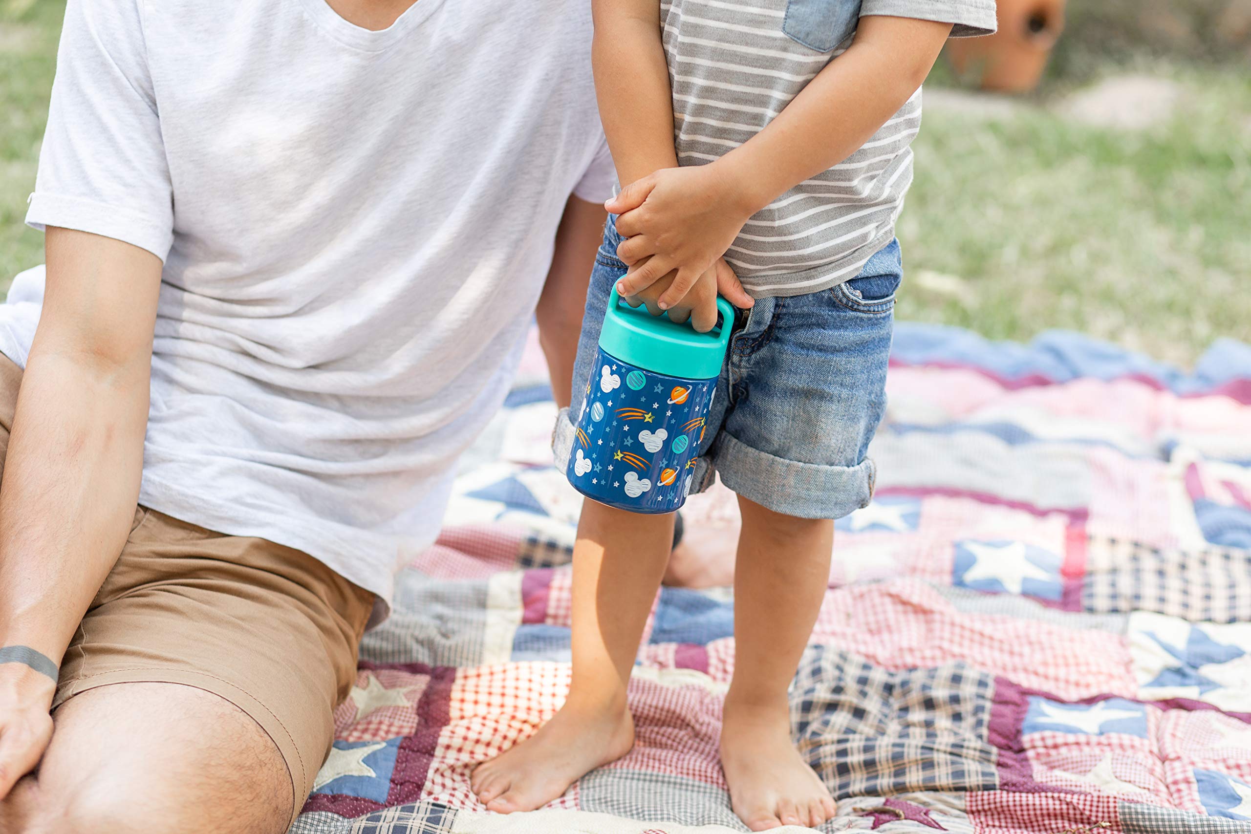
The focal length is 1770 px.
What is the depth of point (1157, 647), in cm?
159.3
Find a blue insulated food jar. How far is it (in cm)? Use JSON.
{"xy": [646, 409], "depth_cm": 123.4}
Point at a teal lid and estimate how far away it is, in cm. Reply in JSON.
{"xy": [664, 340], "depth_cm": 122.0}
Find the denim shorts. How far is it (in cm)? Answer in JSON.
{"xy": [783, 389], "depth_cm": 130.9}
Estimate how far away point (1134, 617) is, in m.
1.643
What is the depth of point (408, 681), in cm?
151.5
